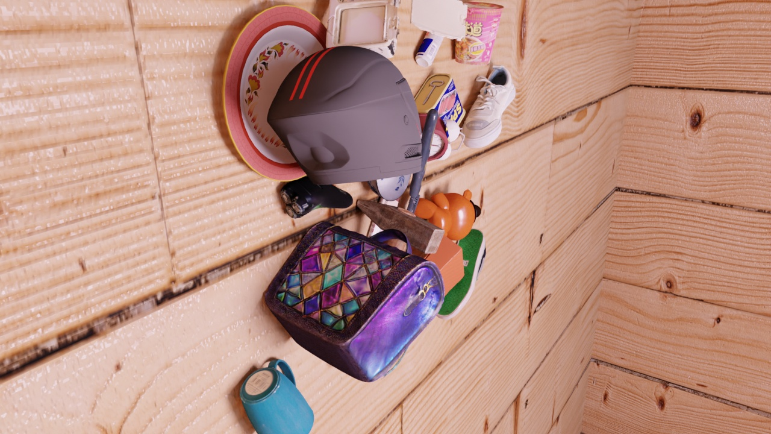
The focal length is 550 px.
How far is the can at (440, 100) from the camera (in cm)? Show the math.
Edges: (416, 92), (460, 133)
Physical size ≈ 11.4 cm
Apparent size = sqrt((460 - 416)^2 + (133 - 92)^2) = 60 px
Distance = focal length * physical size / apparent size = 550 * 11.4 / 60 = 104.5 cm
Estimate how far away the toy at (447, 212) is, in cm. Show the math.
Edges: (414, 213), (480, 213)
Physical size ≈ 13.6 cm
Apparent size = 480 - 414 = 66 px
Distance = focal length * physical size / apparent size = 550 * 13.6 / 66 = 113.3 cm
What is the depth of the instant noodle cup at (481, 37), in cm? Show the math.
Edges: (484, 2), (469, 64)
Physical size ≈ 12.6 cm
Apparent size = sqrt((484 - 469)^2 + (64 - 2)^2) = 64 px
Distance = focal length * physical size / apparent size = 550 * 12.6 / 64 = 108.3 cm
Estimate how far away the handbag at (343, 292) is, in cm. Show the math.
Edges: (291, 252), (417, 336)
Physical size ≈ 22.6 cm
Apparent size = sqrt((417 - 291)^2 + (336 - 252)^2) = 151 px
Distance = focal length * physical size / apparent size = 550 * 22.6 / 151 = 82.3 cm
